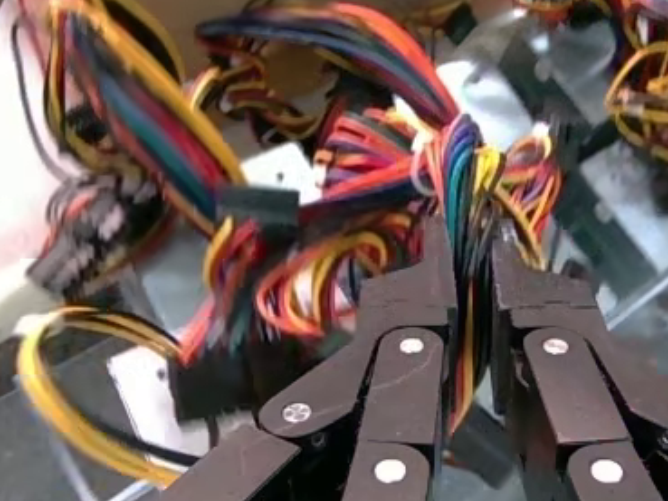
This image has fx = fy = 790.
So is the power supply near 630,185 further from the camera than 20 inches, would you say?

no

Can you tell how far the surface at 601,284 is from the camera?

about 14.0 inches

